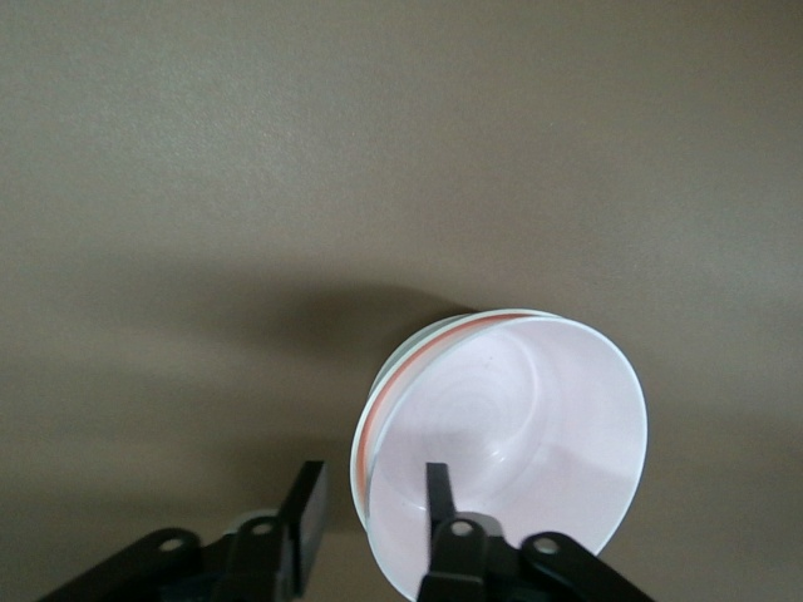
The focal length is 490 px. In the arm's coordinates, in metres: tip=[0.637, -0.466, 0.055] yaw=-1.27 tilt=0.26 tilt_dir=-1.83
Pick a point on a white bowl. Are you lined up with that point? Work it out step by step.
White bowl: at (378, 406)
Going straight down, the gripper lands at: (373, 484)
Offset right in the image ~ 0.004 m
Offset up in the image ~ 0.026 m
Image right, in the arm's axes = (cos(yaw), sin(yaw)) = (cos(-1.27), sin(-1.27)) = (0.296, -0.955)
Image up, in the arm's axes = (-sin(yaw), cos(yaw)) = (0.955, 0.296)
Move = offset right * image right + offset up * image up = 0.004 * (0.296, -0.955) + 0.026 * (0.955, 0.296) = (0.026, 0.004) m
Target = tip + move = (0.637, -0.466) + (0.026, 0.004) = (0.663, -0.462) m
Length of the move = sqrt(0.026**2 + 0.004**2) = 0.026 m
Lined up (within 0.02 m)? 0.026 >= 0.02, so no
